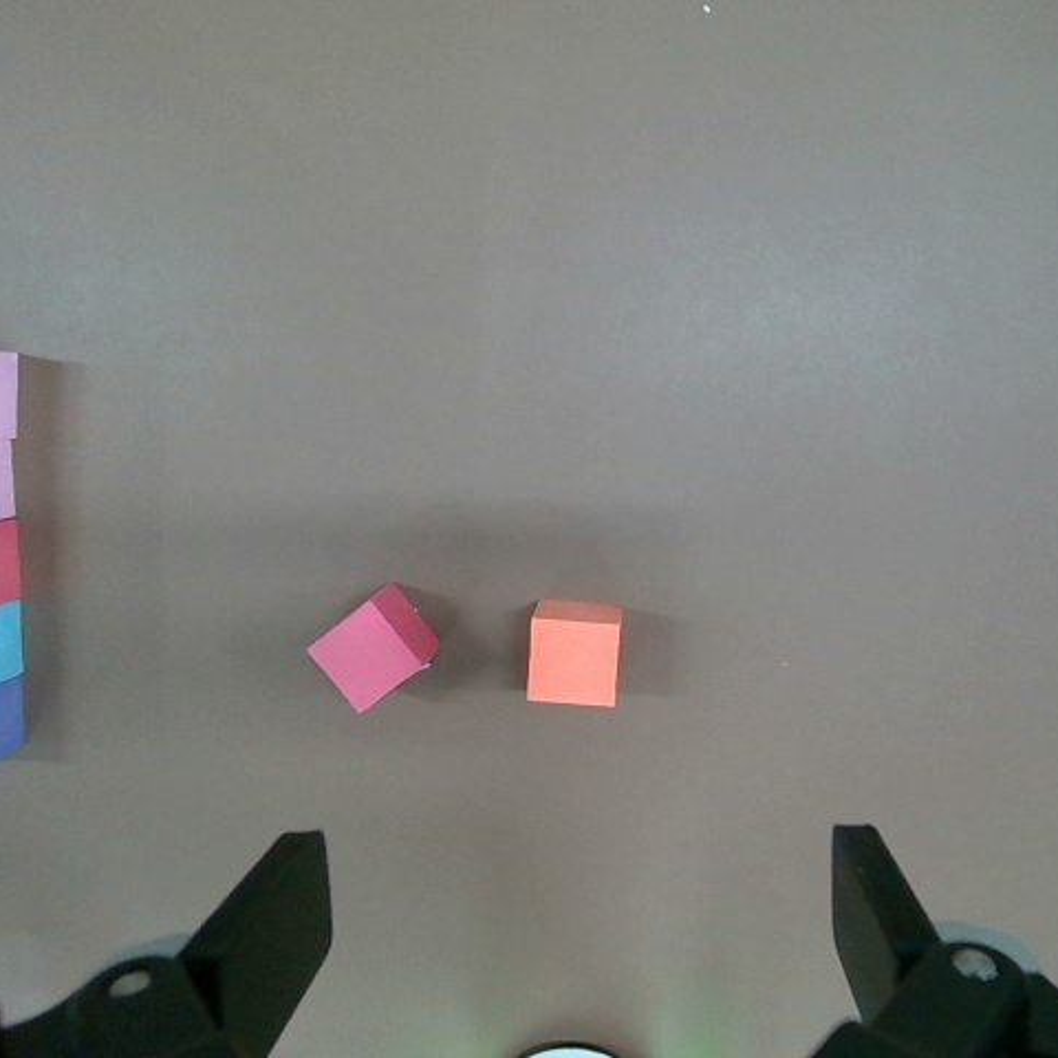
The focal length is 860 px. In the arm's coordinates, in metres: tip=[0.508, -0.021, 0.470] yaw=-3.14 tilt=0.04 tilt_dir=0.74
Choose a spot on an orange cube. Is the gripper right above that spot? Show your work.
Orange cube: at (576, 638)
Going straight down, the gripper lands at: (634, 522)
Gap right in the image ≈ -0.039 m
Gap up in the image ≈ -0.072 m
Image right, in the arm's axes = (cos(yaw), sin(yaw)) = (cos(-3.14), sin(-3.14)) = (-1.000, -0.002)
Image up, in the arm's axes = (-sin(yaw), cos(yaw)) = (0.002, -1.000)
Move = gap right × image right + gap up × image up = -0.039 × (-1.000, -0.002) + (-0.072) × (0.002, -1.000) = (0.039, 0.072) m
New position = tip + move = (0.508, -0.021) + (0.039, 0.072) = (0.547, 0.051) m
Distance to move = √(0.039² + 0.072²) = 0.082 m
Lined up (within 0.02 m)? 0.082 ≥ 0.02, so no
